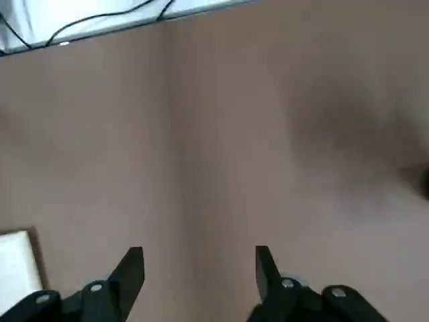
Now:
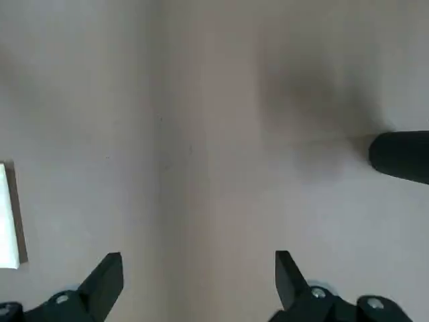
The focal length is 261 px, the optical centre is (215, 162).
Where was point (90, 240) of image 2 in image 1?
hidden
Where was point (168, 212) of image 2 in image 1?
[200, 267]
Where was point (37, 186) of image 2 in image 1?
[62, 248]
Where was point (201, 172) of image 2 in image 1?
[232, 221]
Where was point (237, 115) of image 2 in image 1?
[266, 156]
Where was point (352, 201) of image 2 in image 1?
[408, 240]
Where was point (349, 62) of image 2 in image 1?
[390, 84]
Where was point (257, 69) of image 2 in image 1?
[284, 104]
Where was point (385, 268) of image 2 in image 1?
out of view
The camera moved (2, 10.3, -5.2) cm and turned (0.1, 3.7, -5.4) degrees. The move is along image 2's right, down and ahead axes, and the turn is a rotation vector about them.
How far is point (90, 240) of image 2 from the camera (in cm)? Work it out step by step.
Same point in image 1: hidden, so can't triangulate
Depth by eye ≈ 61.6 cm
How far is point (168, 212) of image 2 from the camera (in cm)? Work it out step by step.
Same point in image 1: (200, 267)
Lens distortion: small
Without the rotation = (200, 267) rotated by (-0.1, -3.7, 5.4) degrees = (173, 266)
Shift in y = 266 − 212 = 54 px
Pixels from centre = 266 − 162 = 104 px
Depth = (focal length × move down − pixels from centre × move ahead) / shift = (261 × 10.3 − 104 × (-5.2)) / 54 = (2688.3 − (-540.8)) / 54 = 3229.1 / 54 = 59.8 cm
